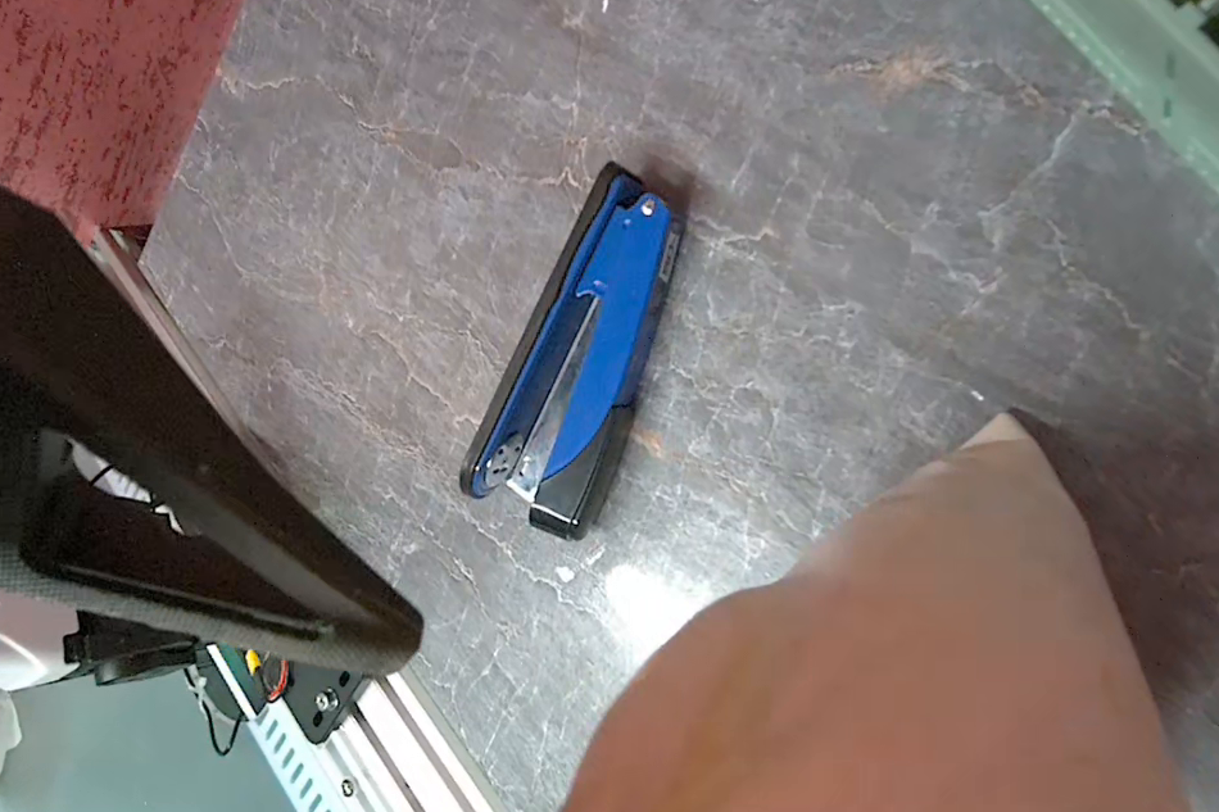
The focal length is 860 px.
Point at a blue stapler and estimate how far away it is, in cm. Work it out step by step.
Location: (563, 407)
Opposite edges: (529, 323), (642, 375)
Size in the image = √((642 - 529)² + (375 - 323)²) = 124 px
Real size ≈ 5.5 cm
Distance = focal length × real size / size in the image = 860 × 5.5 / 124 = 38.1 cm
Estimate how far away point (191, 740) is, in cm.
61.5
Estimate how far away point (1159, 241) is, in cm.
28.4
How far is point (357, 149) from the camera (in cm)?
50.3
